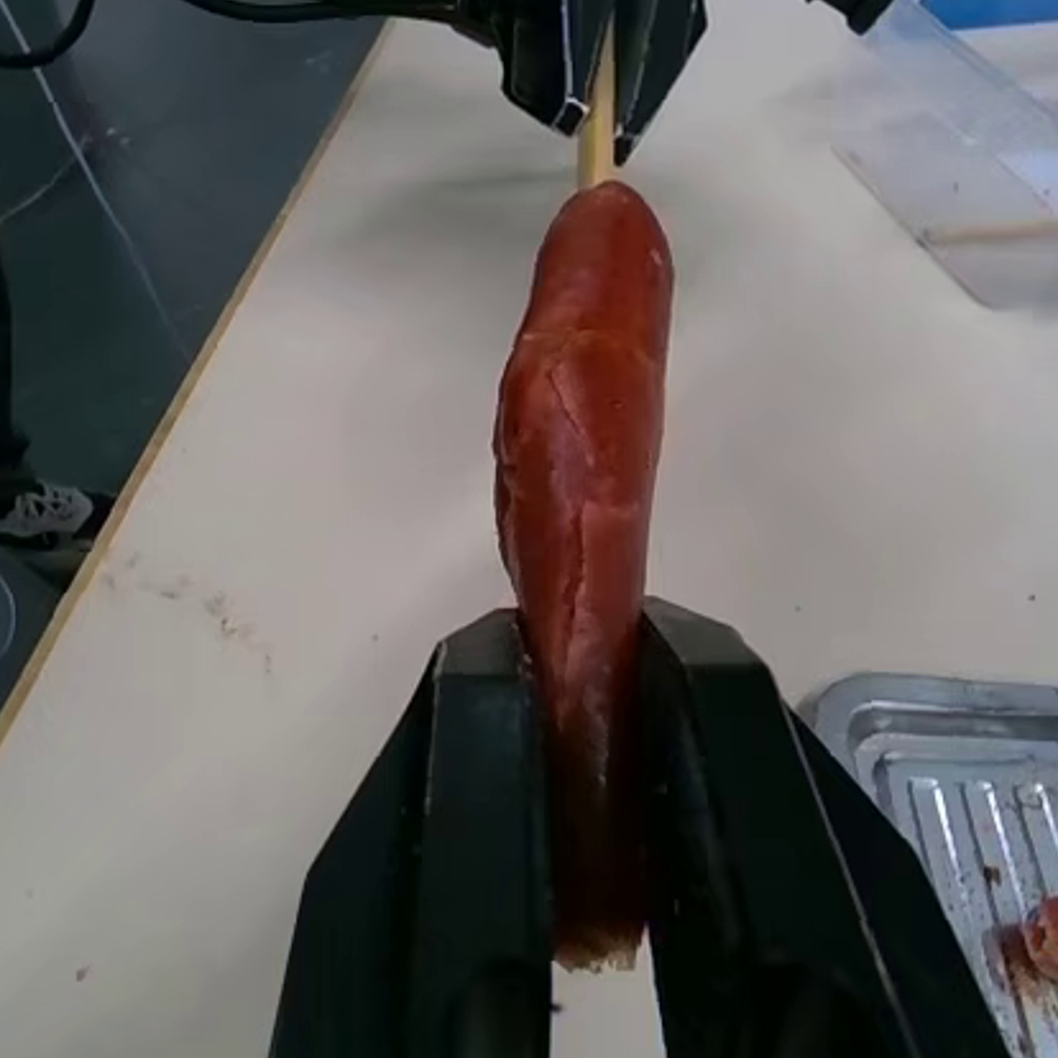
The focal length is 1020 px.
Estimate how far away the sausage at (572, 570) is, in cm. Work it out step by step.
True span: about 1.2 cm
Edges: (506, 568), (644, 574)
Span in the image = sqrt((644 - 506)^2 + (574 - 568)^2) = 138 px
Depth = focal length * true span / span in the image = 1020 * 1.2 / 138 = 8.9 cm
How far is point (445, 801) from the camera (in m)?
0.06
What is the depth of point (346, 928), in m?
0.06
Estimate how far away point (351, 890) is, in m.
0.06
